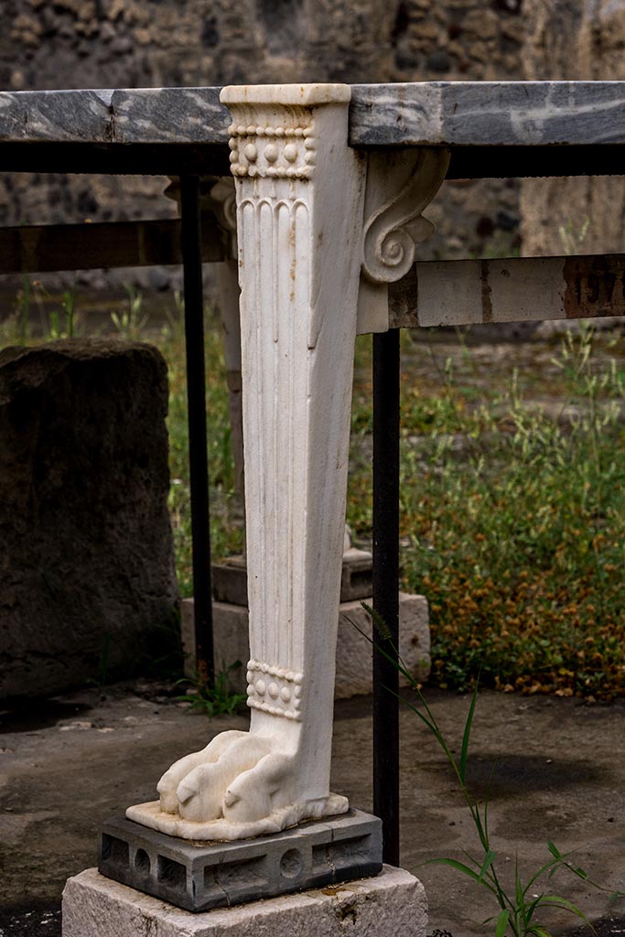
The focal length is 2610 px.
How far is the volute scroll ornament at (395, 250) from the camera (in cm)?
443.7
